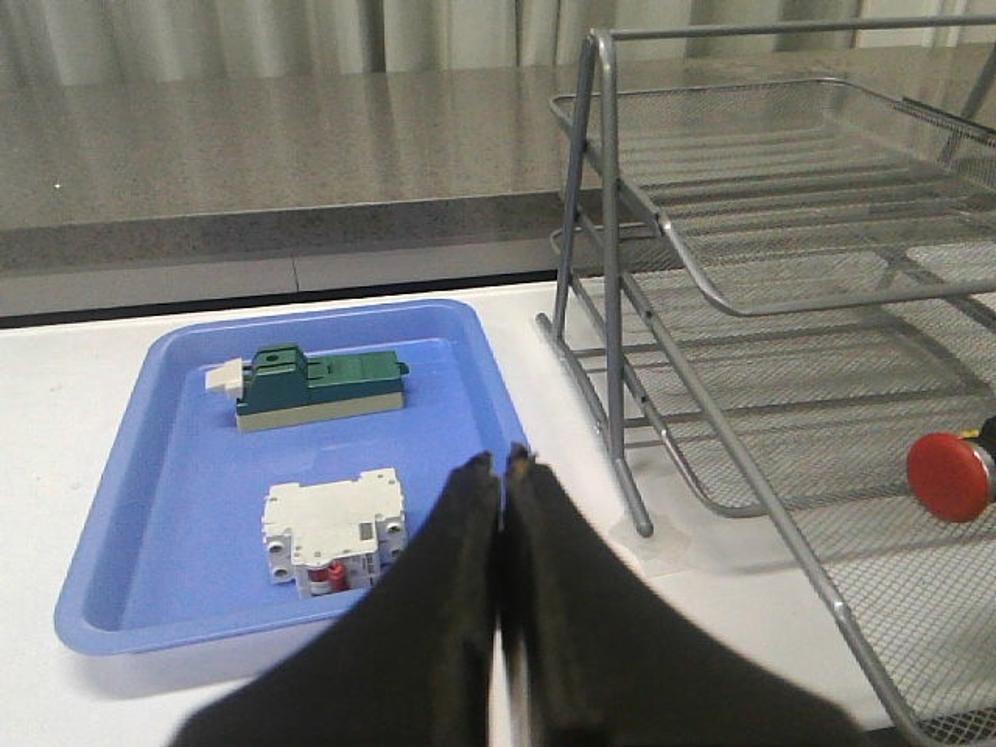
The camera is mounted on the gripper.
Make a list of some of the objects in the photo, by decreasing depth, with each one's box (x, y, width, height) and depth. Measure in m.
white plastic part: [205, 358, 39, 40], 0.546 m
green plastic part: [237, 344, 172, 84], 0.539 m
blue tray: [54, 300, 470, 355], 0.457 m
white plastic part: [261, 468, 147, 130], 0.419 m
red round object: [907, 433, 84, 90], 0.323 m

